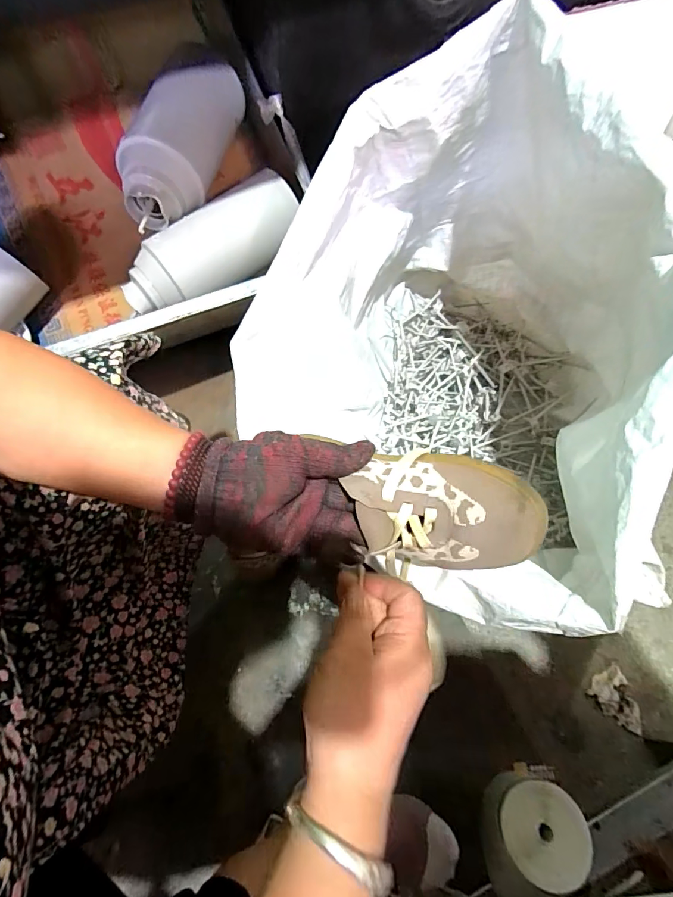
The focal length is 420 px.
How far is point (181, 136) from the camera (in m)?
0.700
